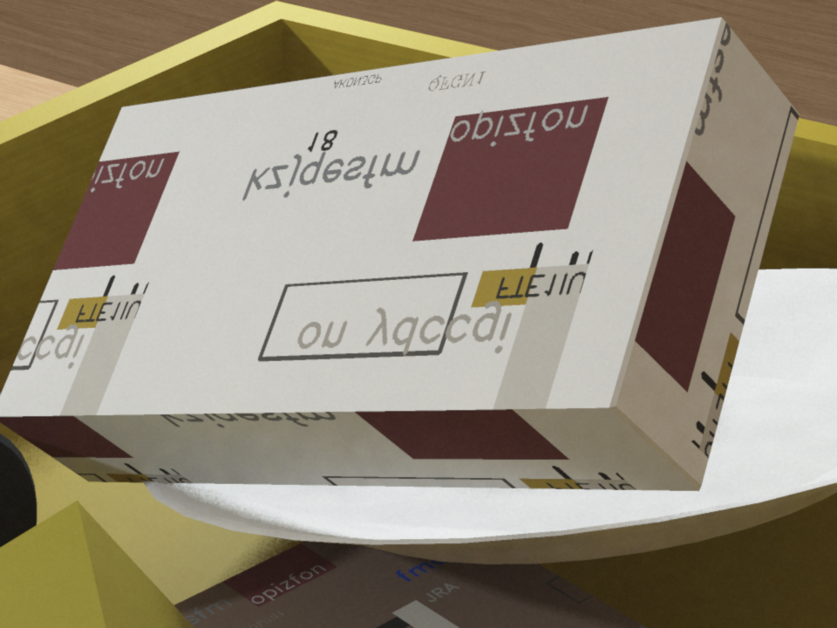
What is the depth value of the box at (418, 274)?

Roughly 0.447 m.

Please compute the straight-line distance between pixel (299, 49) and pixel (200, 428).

Roughly 0.314 m.

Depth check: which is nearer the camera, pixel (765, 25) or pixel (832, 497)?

Pixel (832, 497).

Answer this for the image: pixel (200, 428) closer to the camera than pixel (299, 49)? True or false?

True.

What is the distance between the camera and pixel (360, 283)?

Roughly 0.456 m.

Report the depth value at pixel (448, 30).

Roughly 2.939 m.

